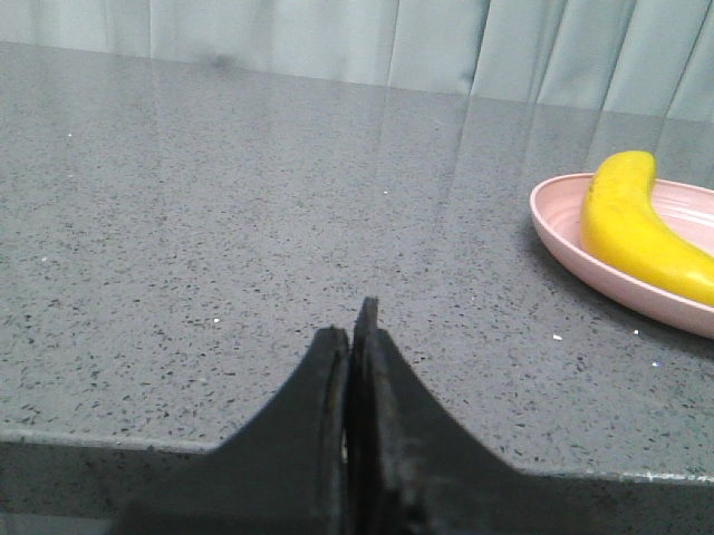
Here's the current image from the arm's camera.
farther object (the surface at column 338, row 167 | the surface at column 674, row 323) - the surface at column 338, row 167
distance from the surface at column 577, row 407 to the banana @ column 636, row 223 - 12 centimeters
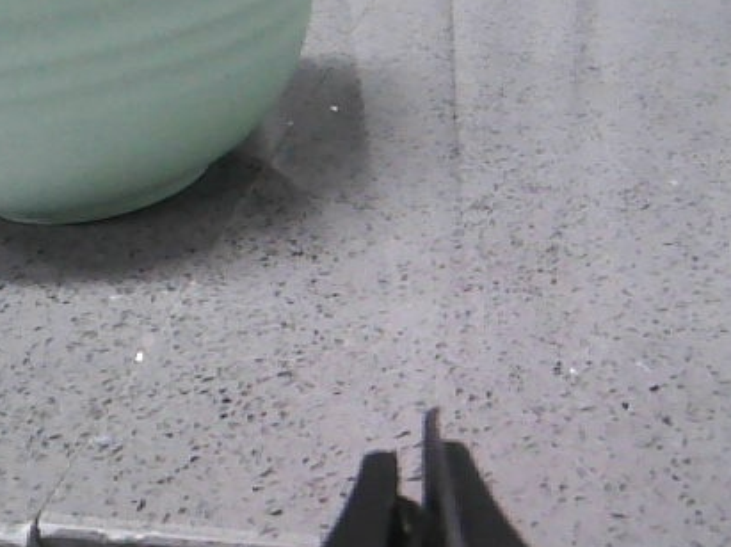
farther object (the green bowl @ column 70, row 84 | the surface at column 712, row 135) - the surface at column 712, row 135
distance from the green bowl @ column 70, row 84 to the surface at column 427, row 150 - 14 centimeters
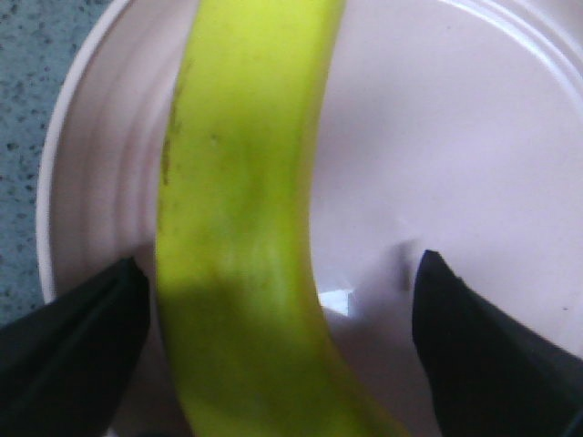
farther object (the surface at column 428, row 209 | the surface at column 54, row 220) - the surface at column 428, row 209
distance from the banana @ column 246, row 228 to the surface at column 428, row 209 - 7 centimeters
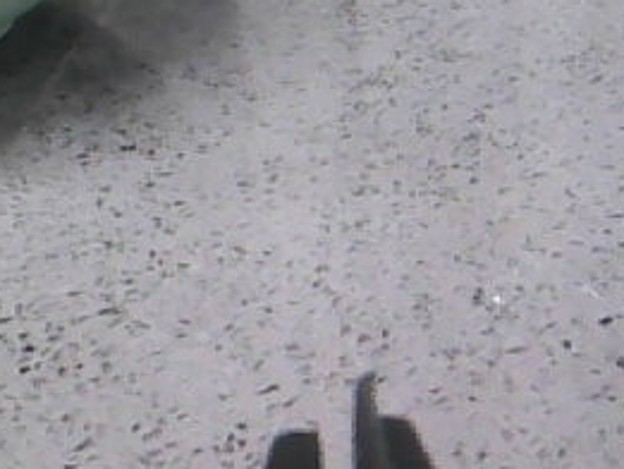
farther object (the surface at column 445, row 108 | the surface at column 453, row 283) - the surface at column 445, row 108
distance from the surface at column 615, row 228 to the surface at column 453, row 283 - 4 centimeters
